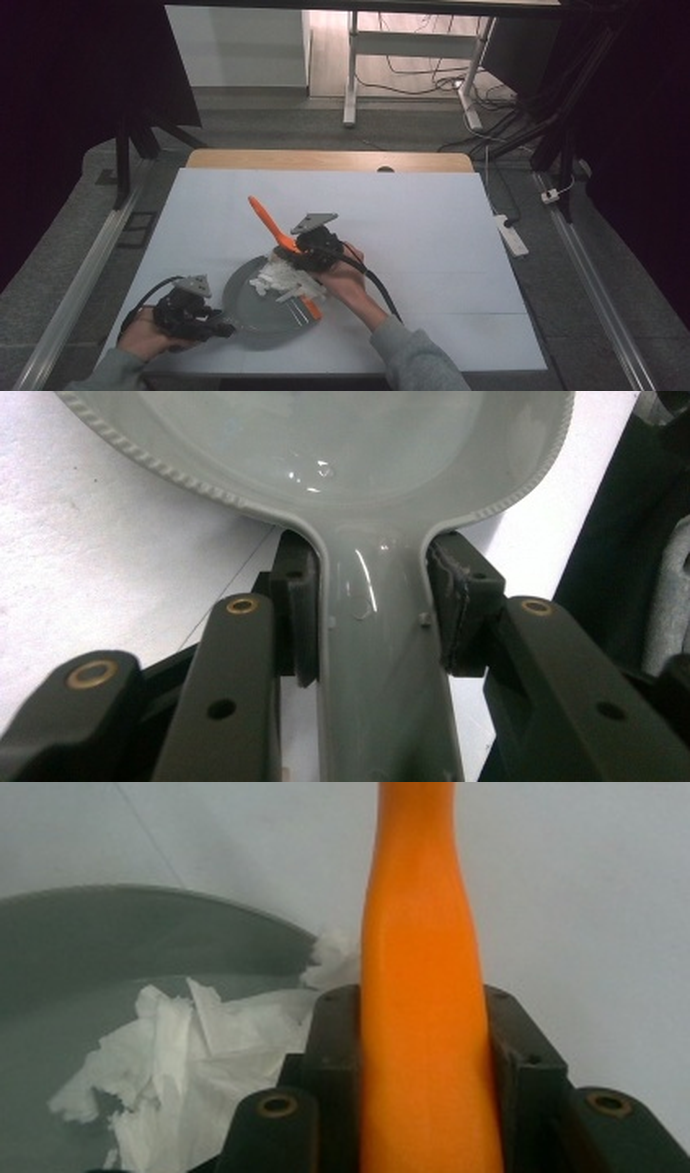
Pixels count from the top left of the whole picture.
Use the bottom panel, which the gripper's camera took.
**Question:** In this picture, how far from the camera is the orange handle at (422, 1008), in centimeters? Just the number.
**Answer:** 8.8

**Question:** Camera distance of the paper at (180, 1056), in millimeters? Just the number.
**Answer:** 163

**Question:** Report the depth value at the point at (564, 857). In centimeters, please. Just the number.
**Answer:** 21.4

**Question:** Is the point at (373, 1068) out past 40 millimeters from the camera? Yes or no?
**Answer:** yes

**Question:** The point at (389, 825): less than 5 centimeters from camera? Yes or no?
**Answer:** no

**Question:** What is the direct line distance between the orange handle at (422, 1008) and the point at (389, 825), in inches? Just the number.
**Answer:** 1.8

